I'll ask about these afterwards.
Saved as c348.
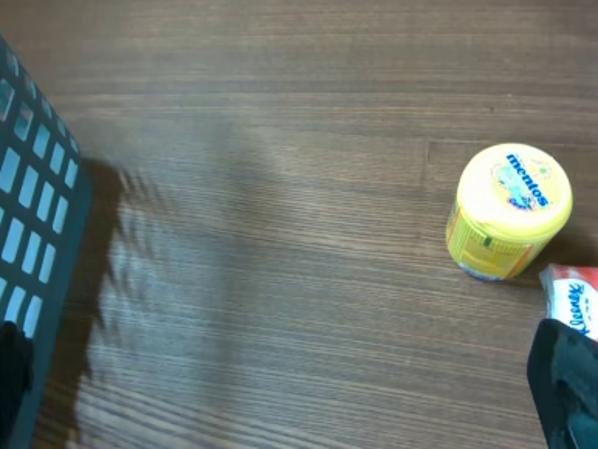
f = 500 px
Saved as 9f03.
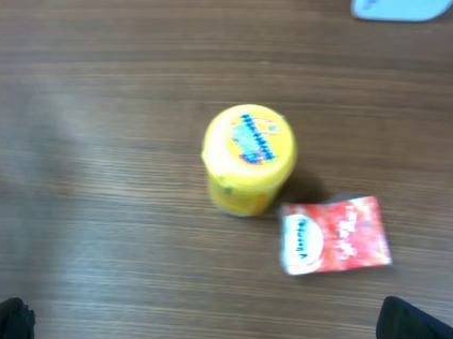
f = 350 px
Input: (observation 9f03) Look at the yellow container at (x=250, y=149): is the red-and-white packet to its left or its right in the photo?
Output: right
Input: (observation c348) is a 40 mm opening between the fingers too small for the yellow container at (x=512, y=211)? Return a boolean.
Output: true
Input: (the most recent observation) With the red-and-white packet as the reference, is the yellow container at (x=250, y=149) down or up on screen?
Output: up
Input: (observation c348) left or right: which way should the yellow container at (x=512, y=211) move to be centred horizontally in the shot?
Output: left
